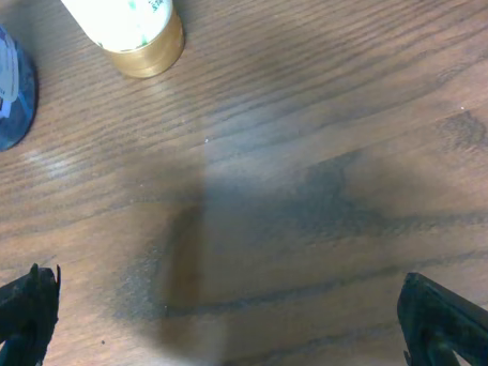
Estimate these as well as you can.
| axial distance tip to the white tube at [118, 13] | 10 centimeters |
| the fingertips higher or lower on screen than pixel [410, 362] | Higher |
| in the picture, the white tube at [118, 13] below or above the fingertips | Above |
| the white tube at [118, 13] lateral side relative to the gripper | Left |
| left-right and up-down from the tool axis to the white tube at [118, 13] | Left 5 centimeters, up 7 centimeters |
